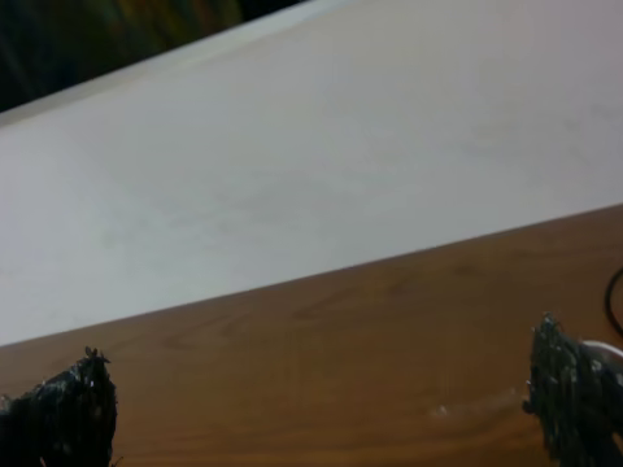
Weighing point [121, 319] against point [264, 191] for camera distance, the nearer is point [264, 191].
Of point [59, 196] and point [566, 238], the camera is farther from point [59, 196].
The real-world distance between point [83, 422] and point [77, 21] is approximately 28.3 inches.
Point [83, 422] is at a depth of 3.3 inches.
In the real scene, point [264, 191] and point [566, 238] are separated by 16.5 inches, point to point.
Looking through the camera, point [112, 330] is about 27.6 inches away.
